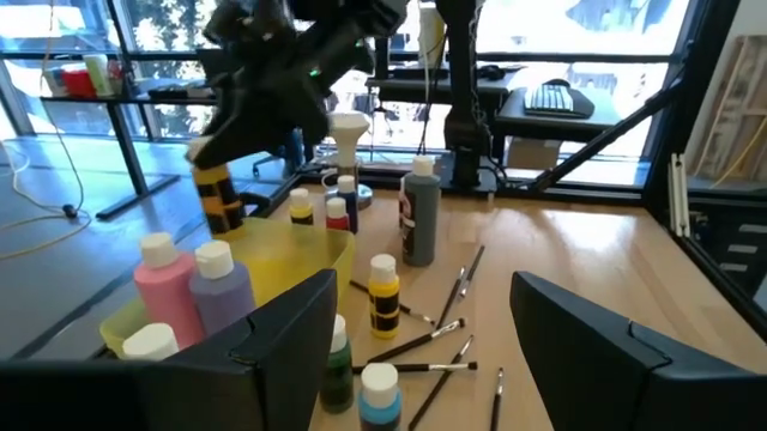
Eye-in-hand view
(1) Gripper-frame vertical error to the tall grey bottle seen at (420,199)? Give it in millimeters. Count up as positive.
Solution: -100
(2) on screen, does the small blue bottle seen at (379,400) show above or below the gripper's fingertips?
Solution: below
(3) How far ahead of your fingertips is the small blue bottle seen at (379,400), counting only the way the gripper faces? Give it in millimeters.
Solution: 122
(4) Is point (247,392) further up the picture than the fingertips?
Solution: no
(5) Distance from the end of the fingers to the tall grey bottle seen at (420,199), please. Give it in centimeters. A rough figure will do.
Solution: 43
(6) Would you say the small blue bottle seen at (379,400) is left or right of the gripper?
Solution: left
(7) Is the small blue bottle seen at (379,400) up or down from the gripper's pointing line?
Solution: down
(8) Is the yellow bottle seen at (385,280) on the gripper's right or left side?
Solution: left
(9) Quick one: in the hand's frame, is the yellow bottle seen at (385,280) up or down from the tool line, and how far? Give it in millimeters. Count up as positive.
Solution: -150
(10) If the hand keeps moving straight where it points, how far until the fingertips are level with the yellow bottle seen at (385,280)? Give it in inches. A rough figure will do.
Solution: 11
